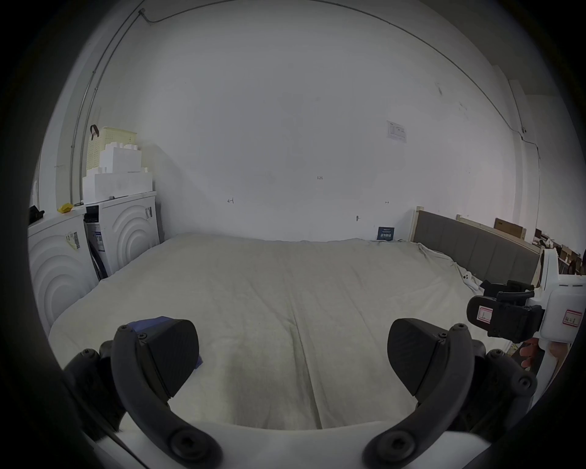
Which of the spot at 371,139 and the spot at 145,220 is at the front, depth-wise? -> spot at 145,220
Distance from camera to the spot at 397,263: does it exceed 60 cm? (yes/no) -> Yes.
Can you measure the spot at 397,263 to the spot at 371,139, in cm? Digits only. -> 97.0
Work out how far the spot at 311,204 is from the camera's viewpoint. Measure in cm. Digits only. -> 126.4
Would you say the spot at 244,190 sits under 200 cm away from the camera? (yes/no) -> Yes.
